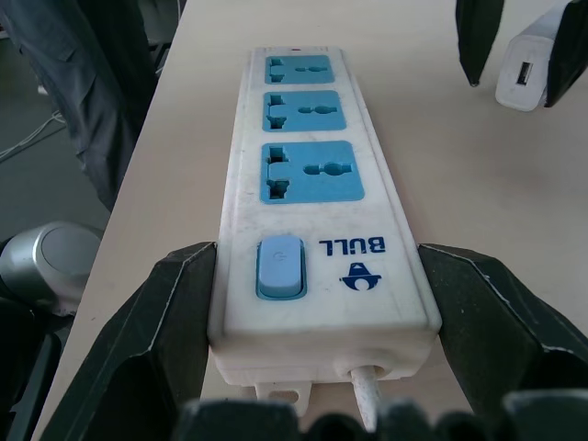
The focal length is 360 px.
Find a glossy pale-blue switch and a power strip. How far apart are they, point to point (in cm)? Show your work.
Glossy pale-blue switch: pixel (277, 266), depth ≈ 8.9 cm
Power strip: pixel (322, 277), depth ≈ 9.0 cm
Gap in the image plane ≈ 1.1 cm
Depth gap = 9.0 − 8.9 = 0.1 cm
Straight-line distance = √(gap in the image plane² + depth gap²) = √(1.1² + 0.1²) = 1.1 cm
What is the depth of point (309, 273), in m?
0.09
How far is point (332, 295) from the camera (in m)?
0.09
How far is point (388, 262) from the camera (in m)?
0.09
